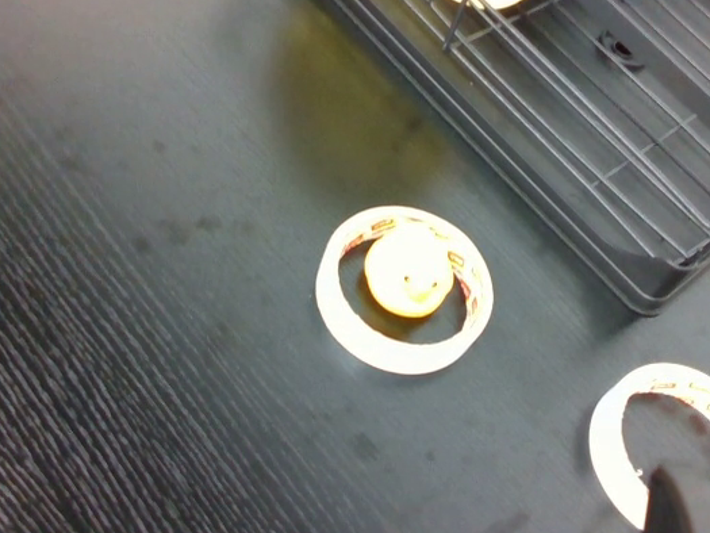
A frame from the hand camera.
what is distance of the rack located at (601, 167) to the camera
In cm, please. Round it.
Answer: 52 cm
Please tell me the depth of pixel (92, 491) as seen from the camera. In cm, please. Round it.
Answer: 36 cm
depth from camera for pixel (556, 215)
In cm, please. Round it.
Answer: 50 cm
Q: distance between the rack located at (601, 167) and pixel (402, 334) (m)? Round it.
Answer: 0.19 m
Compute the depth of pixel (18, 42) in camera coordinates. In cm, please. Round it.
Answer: 47 cm
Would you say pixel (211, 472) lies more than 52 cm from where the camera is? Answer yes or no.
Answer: no
